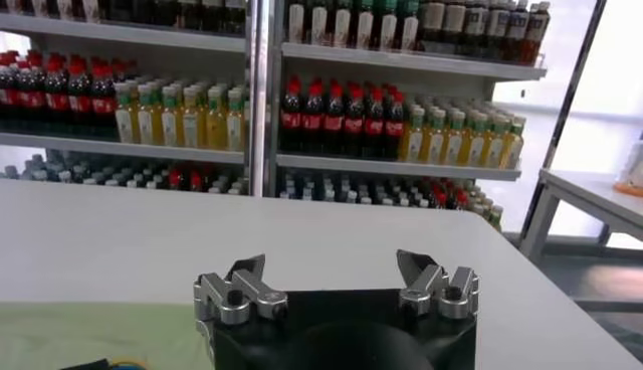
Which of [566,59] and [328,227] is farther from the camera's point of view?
[566,59]

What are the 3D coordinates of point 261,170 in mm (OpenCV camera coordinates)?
(-205, -51, 1063)

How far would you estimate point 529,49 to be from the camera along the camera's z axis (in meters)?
1.119

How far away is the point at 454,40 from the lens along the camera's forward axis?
43.19 inches

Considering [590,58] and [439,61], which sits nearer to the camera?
[439,61]

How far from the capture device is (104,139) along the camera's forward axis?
1.108 metres

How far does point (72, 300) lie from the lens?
1.138 feet

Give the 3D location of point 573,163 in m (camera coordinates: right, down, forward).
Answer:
(1.425, -0.131, 1.872)

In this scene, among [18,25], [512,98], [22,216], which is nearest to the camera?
[22,216]

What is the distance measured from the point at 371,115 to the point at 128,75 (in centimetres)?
88.6

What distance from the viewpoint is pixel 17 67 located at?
1.031 metres

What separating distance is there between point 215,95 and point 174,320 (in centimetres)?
90.0

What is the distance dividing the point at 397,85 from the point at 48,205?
1.254 metres

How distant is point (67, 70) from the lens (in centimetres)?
106.8

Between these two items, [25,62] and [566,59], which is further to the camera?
[566,59]

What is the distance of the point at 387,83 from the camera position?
4.535 ft

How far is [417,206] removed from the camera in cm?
125.0

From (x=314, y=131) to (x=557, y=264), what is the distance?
1.838 metres

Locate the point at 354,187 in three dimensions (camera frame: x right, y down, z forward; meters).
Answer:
(0.118, 0.005, 1.348)

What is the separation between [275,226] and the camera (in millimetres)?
538

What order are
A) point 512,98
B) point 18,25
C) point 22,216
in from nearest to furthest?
point 22,216 < point 18,25 < point 512,98

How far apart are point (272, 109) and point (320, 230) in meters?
0.636

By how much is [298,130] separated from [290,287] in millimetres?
803
